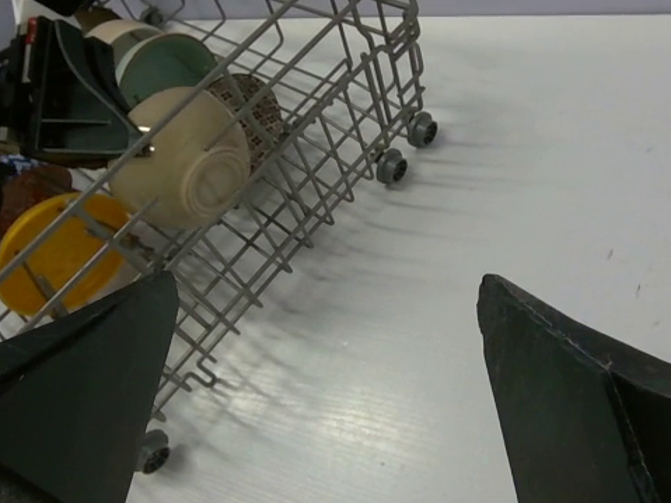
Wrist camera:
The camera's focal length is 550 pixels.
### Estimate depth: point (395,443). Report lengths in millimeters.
about 428 mm

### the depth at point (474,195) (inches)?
about 20.2 in

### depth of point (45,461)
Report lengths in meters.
about 0.089 m

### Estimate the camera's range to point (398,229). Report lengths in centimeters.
about 51.7 cm

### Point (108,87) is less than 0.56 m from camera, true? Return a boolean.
true

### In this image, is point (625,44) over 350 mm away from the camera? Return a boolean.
true

